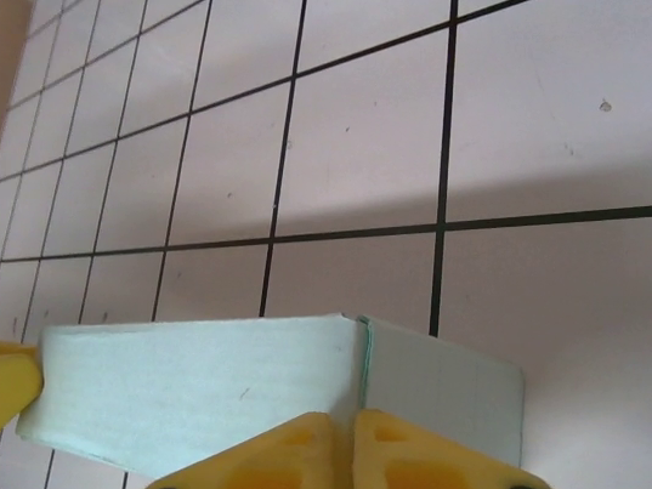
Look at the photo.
Q: Distance of pixel column 296, row 64 relative to the box at column 187, row 391?
A. 0.788 m B. 0.222 m C. 0.418 m D. 1.486 m
A: B. 0.222 m
Q: What is the distance between pixel column 465, row 107 and pixel column 516, row 186, measured point to point?
A. 0.046 m B. 0.023 m C. 0.012 m
A: A. 0.046 m
Q: distance camera the box at column 187, row 391
A. 0.122 m B. 0.057 m
A: A. 0.122 m
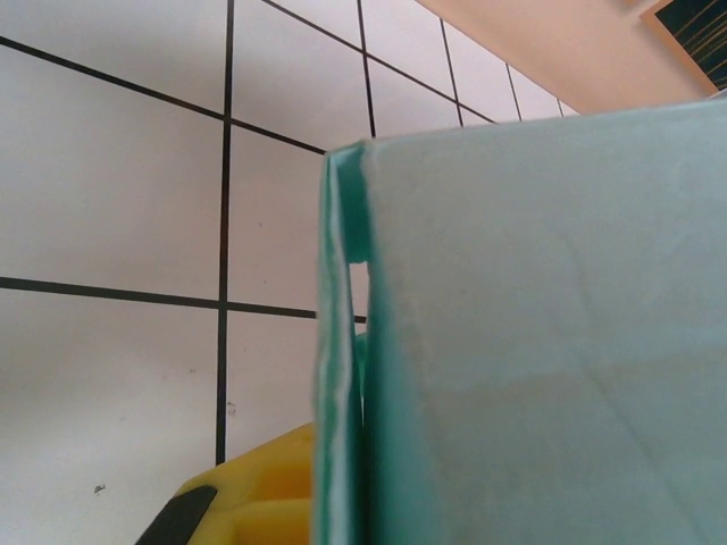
Q: Distance of pixel column 307, row 375 relative to pixel column 92, row 438?
A. 0.089 m B. 0.164 m C. 0.300 m D. 0.049 m
A: A. 0.089 m
Q: What is the distance between pixel column 579, row 97 and pixel column 198, row 77, measured point to point?
A. 1.220 m B. 0.503 m C. 0.783 m
A: B. 0.503 m
Q: distance camera pixel column 235, row 131
A. 0.124 m B. 0.232 m
A: B. 0.232 m
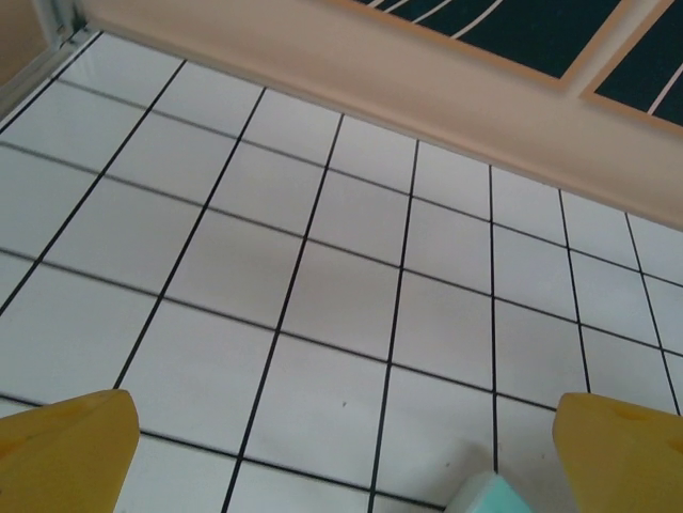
Q: Distance of pixel column 184, row 125 relative to pixel column 556, row 310?
A. 0.441 m B. 0.249 m C. 0.783 m D. 1.389 m
A: A. 0.441 m
Q: What is the distance between pixel column 437, row 117 and pixel column 448, row 306, measured point to point?
A. 0.127 m B. 0.381 m C. 0.183 m D. 0.264 m
A: D. 0.264 m
Q: distance camera pixel column 132, row 470
A. 0.183 m B. 0.278 m
A: B. 0.278 m
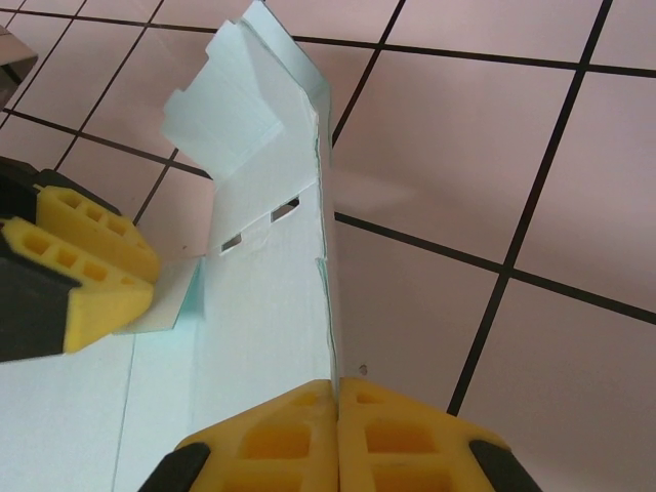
Q: Distance of pixel column 53, row 426 relative to the paper box at column 267, row 309?
A. 0.330 m B. 0.221 m C. 0.099 m D. 0.148 m
A: D. 0.148 m
Q: What is the distance between pixel column 575, row 203 and pixel column 360, row 439, measured point to point?
A. 0.281 m B. 0.036 m C. 0.071 m D. 0.141 m
A: D. 0.141 m
Q: distance camera the paper box at column 267, row 309
A. 0.165 m B. 0.235 m
A: A. 0.165 m
